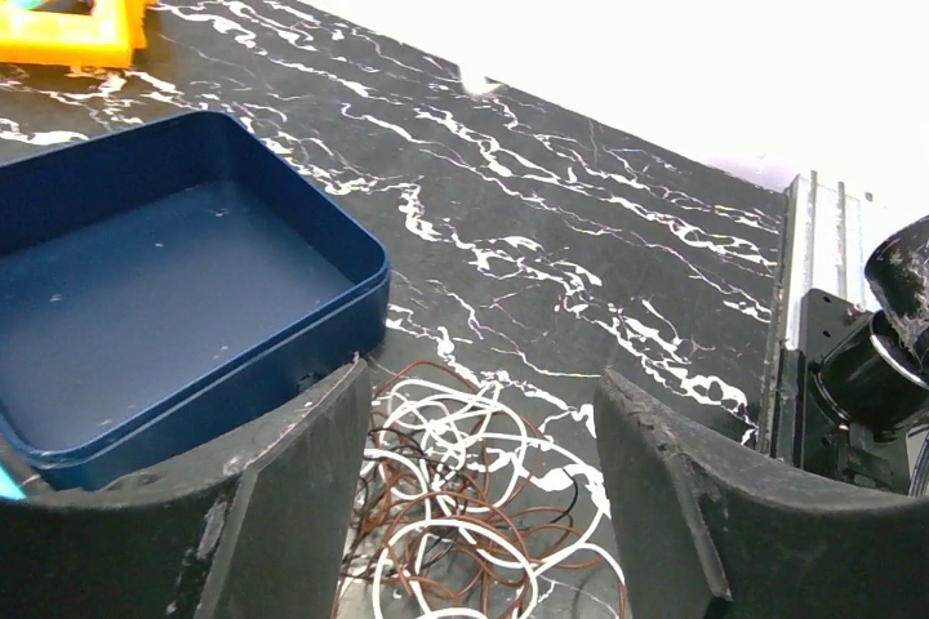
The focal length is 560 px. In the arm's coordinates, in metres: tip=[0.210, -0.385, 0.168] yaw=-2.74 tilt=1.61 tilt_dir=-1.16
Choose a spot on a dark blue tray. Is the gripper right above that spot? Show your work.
Dark blue tray: pixel (145, 297)
Where the gripper would land: (417, 564)
Offset right in the image ~ -0.171 m
Offset up in the image ~ 0.138 m
Image right, in the arm's axes = (cos(yaw), sin(yaw)) = (cos(-2.74), sin(-2.74)) = (-0.920, -0.391)
Image up, in the arm's axes = (-sin(yaw), cos(yaw)) = (0.391, -0.920)
Move = offset right * image right + offset up * image up = -0.171 * (-0.920, -0.391) + 0.138 * (0.391, -0.920) = (0.211, -0.060) m
New position = tip + move = (0.210, -0.385) + (0.211, -0.060) = (0.421, -0.445) m
Distance to move = sqrt(0.211**2 + (-0.060)**2) = 0.219 m
Lined up (within 0.02 m)? 0.219 >= 0.02, so no
